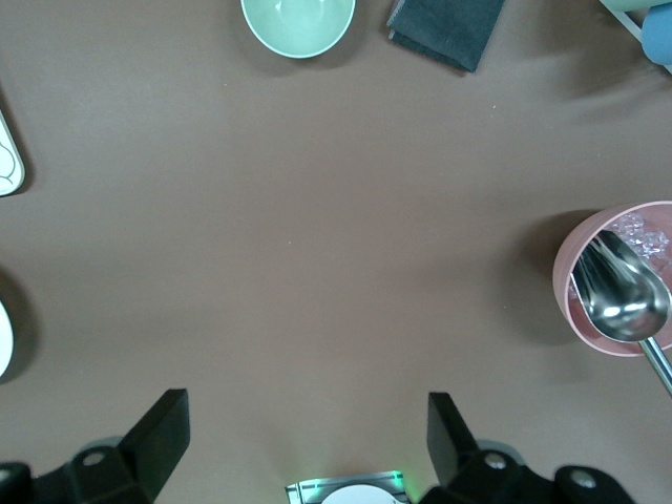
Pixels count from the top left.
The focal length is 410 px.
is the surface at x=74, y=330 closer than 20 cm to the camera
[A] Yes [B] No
B
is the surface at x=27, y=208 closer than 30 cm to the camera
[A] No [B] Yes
A
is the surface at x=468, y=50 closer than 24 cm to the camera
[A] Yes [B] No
B
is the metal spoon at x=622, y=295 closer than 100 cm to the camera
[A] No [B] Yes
B
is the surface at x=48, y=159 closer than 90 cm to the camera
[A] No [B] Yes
B
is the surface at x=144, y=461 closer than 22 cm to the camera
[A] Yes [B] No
A
